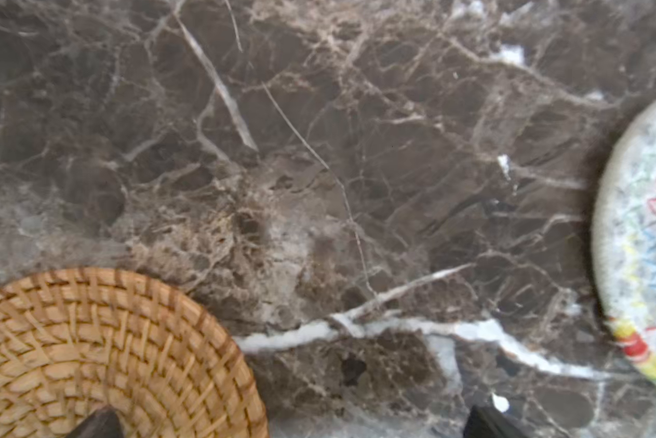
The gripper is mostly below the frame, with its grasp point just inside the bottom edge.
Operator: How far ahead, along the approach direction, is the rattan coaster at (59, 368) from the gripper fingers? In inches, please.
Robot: Looks like 0.4 inches.
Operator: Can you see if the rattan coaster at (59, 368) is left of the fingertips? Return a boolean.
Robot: true
